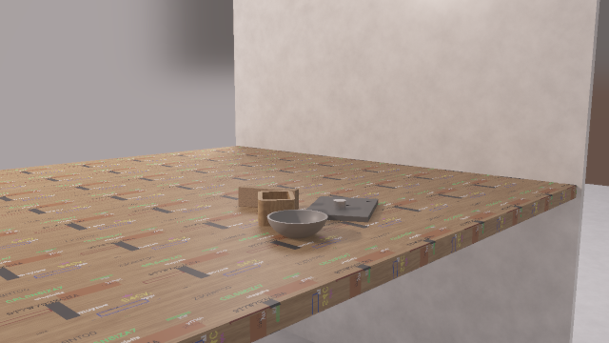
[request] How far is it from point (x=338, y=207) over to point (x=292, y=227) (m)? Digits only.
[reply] 0.18
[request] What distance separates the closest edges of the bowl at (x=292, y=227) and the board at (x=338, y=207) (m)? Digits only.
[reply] 0.06
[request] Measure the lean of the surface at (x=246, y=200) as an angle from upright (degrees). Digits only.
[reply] 0
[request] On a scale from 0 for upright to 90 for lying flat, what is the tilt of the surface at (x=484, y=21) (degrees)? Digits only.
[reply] 0
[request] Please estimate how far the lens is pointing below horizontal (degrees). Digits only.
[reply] 9
